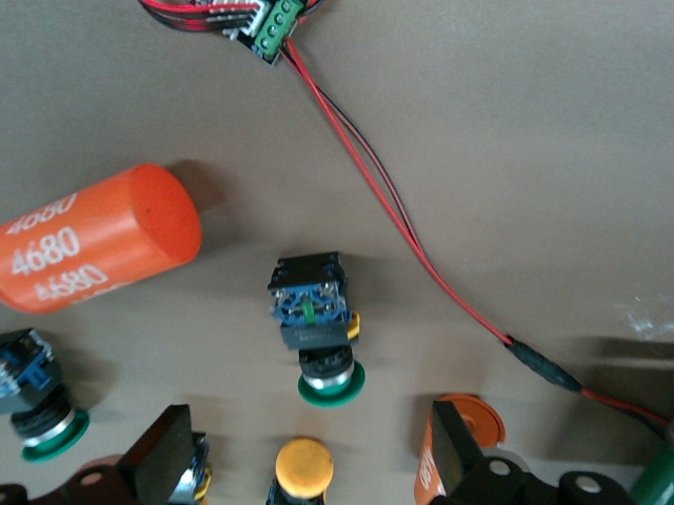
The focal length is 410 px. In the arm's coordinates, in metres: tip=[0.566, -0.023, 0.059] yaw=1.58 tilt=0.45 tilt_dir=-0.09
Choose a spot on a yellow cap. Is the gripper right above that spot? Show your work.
Yellow cap: at (305, 467)
Going straight down, the gripper lands at: (322, 336)
Offset right in the picture ≈ -0.017 m
Offset up in the picture ≈ -0.120 m
Picture right, in the arm's axes = (cos(yaw), sin(yaw)) = (cos(1.58), sin(1.58)) = (-0.009, 1.000)
Picture up, in the arm's axes = (-sin(yaw), cos(yaw)) = (-1.000, -0.009)
Move = offset right × picture right + offset up × picture up = -0.017 × (-0.009, 1.000) + (-0.120) × (-1.000, -0.009) = (0.120, -0.016) m
Goal = tip + move = (0.566, -0.023) + (0.120, -0.016) = (0.686, -0.039) m
Length of the move = √(0.120² + (-0.016)²) = 0.121 m
Lined up (within 0.02 m)? 0.121 ≥ 0.02, so no
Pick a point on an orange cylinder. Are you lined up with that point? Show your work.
Orange cylinder: at (127, 228)
Going straight down, the gripper lands at: (322, 336)
Offset right in the picture ≈ -0.072 m
Offset up in the picture ≈ 0.068 m
Picture right, in the arm's axes = (cos(yaw), sin(yaw)) = (cos(1.58), sin(1.58)) = (-0.009, 1.000)
Picture up, in the arm's axes = (-sin(yaw), cos(yaw)) = (-1.000, -0.009)
Move = offset right × picture right + offset up × picture up = -0.072 × (-0.009, 1.000) + 0.068 × (-1.000, -0.009) = (-0.067, -0.073) m
Goal = tip + move = (0.566, -0.023) + (-0.067, -0.073) = (0.499, -0.096) m
Length of the move = √((-0.067)² + (-0.073)²) = 0.099 m
Lined up (within 0.02 m)? 0.099 ≥ 0.02, so no
